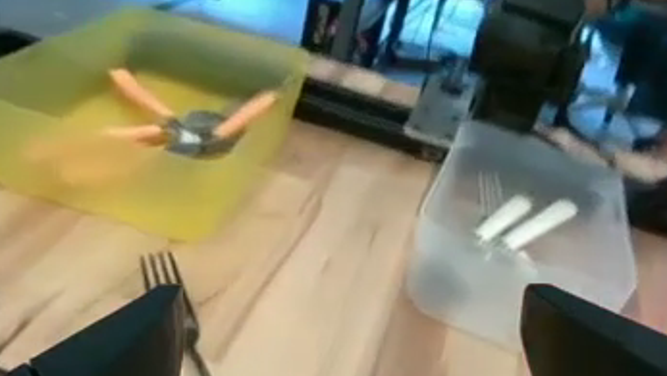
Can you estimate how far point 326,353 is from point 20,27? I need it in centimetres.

About 292 centimetres

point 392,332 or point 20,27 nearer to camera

Point 392,332

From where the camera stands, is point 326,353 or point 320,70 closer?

Point 326,353

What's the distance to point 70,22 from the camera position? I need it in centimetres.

About 294 centimetres

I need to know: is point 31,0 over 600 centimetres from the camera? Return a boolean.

False

